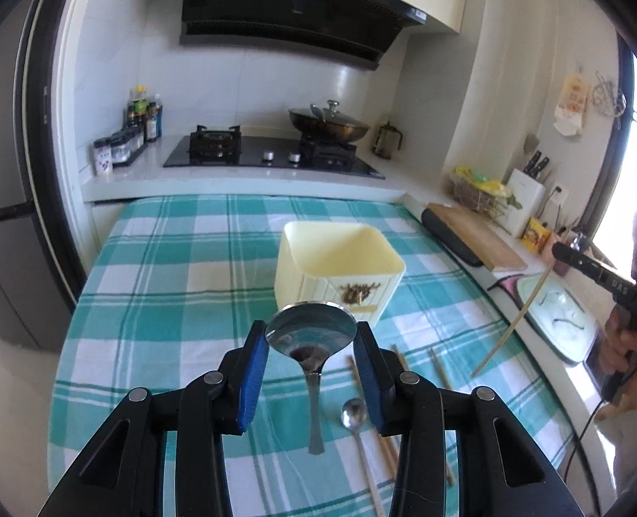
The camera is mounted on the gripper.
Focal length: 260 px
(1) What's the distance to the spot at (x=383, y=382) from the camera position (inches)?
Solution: 2.9 inches
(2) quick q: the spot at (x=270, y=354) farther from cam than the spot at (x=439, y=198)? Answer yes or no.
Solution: no
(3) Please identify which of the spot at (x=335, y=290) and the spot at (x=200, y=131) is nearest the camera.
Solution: the spot at (x=335, y=290)
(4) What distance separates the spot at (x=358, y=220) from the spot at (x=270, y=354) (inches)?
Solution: 18.8 inches
